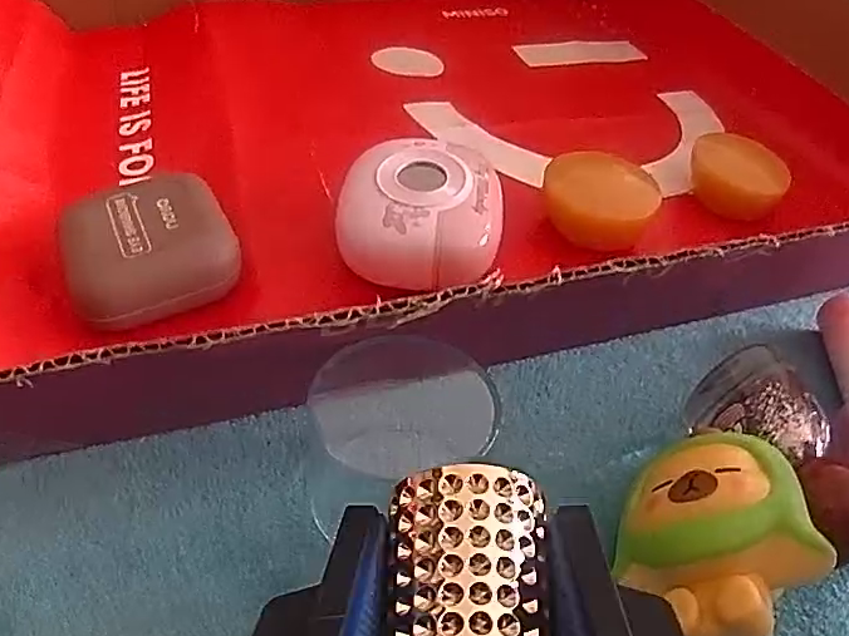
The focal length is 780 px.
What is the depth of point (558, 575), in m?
0.104
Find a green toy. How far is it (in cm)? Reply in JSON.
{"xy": [721, 545], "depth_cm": 13.5}
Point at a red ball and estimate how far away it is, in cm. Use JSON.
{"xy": [840, 503], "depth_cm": 15.5}
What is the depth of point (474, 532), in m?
0.111
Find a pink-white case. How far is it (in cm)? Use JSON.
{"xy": [422, 215], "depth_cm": 20.1}
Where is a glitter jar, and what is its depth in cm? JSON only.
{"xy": [759, 400], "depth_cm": 17.2}
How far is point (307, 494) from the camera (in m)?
0.169
